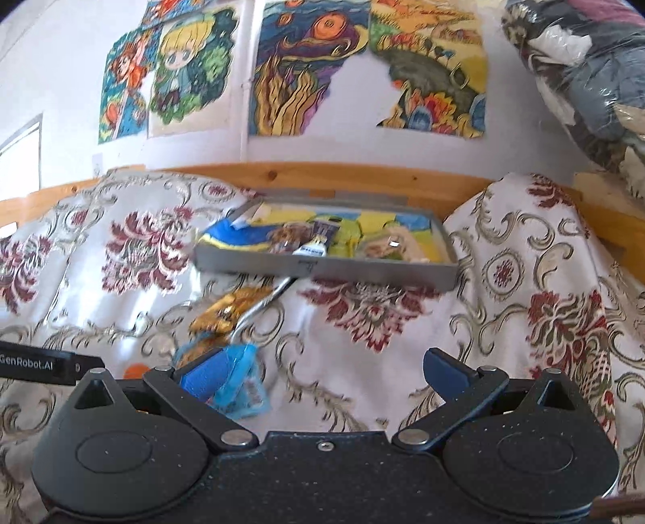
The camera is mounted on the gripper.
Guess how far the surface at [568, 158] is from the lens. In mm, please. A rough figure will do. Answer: 507 mm
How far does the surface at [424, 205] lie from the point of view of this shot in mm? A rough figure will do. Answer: 561 mm
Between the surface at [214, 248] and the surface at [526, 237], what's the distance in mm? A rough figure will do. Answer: 408 mm
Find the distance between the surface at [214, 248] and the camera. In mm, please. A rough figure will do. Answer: 387 mm
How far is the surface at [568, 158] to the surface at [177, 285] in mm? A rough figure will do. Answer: 857 mm
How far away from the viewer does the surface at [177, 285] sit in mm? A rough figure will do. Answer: 395 mm
